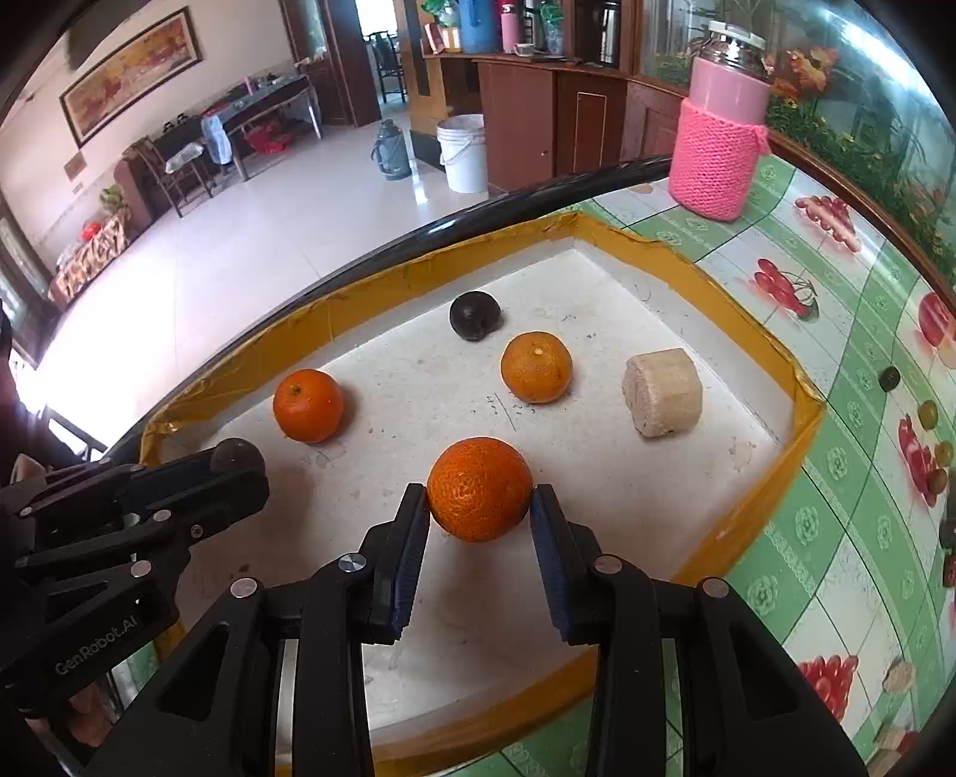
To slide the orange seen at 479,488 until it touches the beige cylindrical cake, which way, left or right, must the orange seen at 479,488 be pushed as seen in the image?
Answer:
right
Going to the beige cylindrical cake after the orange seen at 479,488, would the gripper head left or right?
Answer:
right
